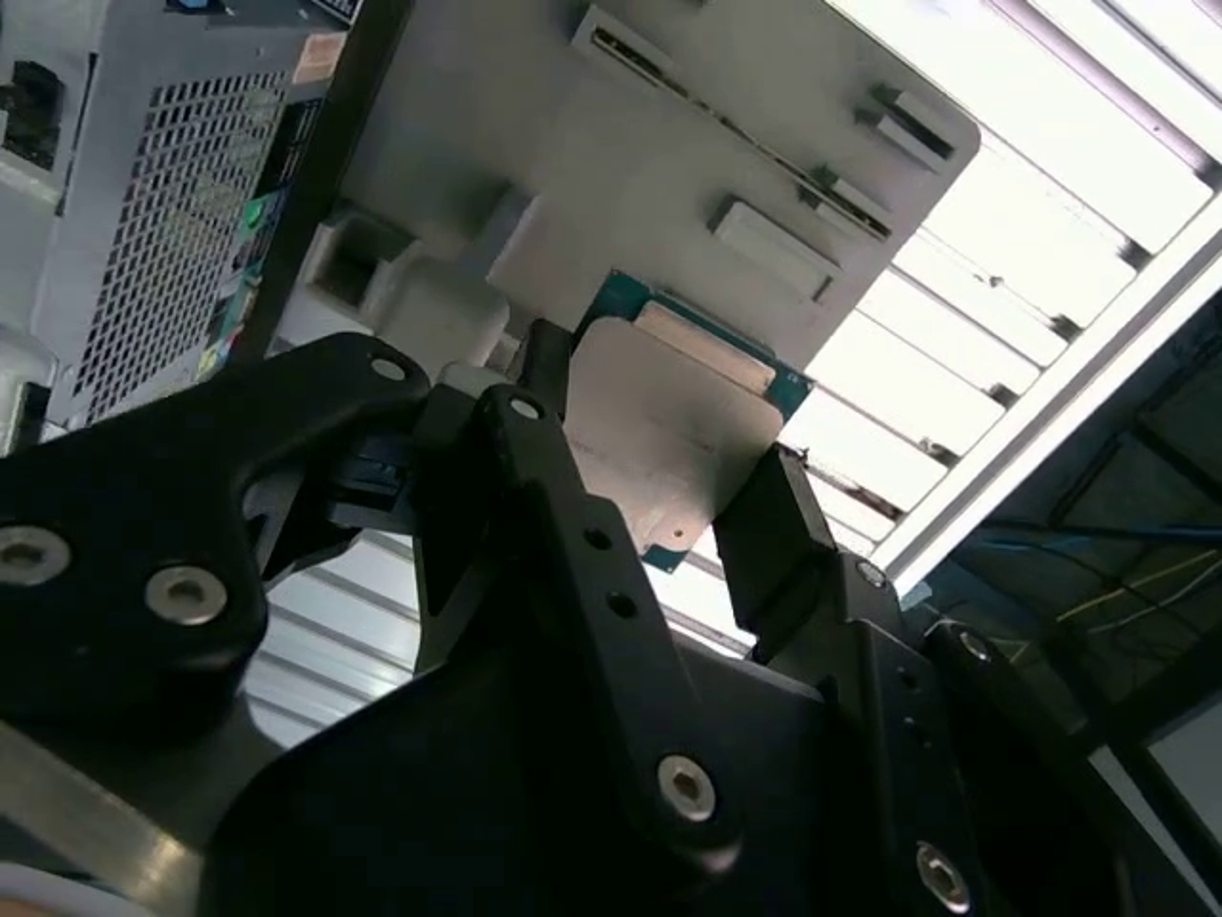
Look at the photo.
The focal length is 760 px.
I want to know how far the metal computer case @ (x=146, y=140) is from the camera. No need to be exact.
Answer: 7 inches.
